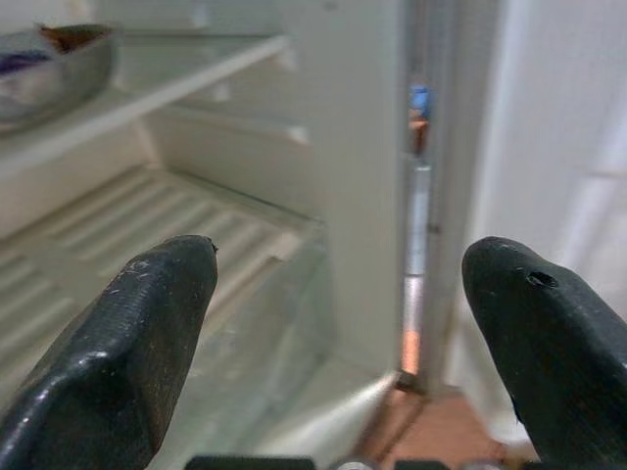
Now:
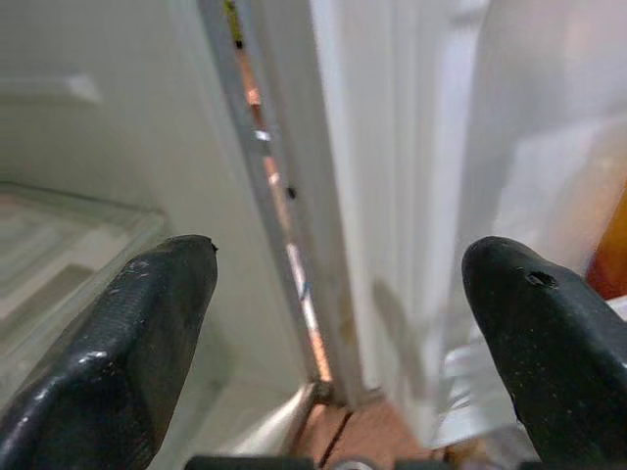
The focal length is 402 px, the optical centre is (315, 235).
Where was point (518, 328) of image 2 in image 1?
on the gripper
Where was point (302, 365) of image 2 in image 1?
[396, 356]
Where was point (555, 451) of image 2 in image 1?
on the gripper
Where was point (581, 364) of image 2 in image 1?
on the gripper
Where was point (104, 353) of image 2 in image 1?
on the gripper
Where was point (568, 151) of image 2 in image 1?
out of view
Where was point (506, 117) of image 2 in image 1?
out of view
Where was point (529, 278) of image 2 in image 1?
on the gripper
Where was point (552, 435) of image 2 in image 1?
on the gripper
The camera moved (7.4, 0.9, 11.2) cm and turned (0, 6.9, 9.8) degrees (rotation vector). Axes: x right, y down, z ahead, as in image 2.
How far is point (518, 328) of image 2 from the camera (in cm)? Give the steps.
Match in image 1: it moves with the camera, so can't triangulate
Depth ≈ 7.8 cm
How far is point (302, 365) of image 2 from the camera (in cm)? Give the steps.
Match in image 1: (396, 356)
Lens distortion: small
Without the rotation = (396, 356) rotated by (0, -6.9, -9.8) degrees = (366, 342)
Disparity in x = 366 − 302 = 64 px
Pixels from centre = 366 − 315 = 51 px
Depth = (focal length × move right − pixels from centre × move ahead) ÷ disparity = (402 × 7.4 − 51 × 11.2) ÷ 64 = (2974.8 − 571.2) ÷ 64 = 2403.6 ÷ 64 = 37.6 cm
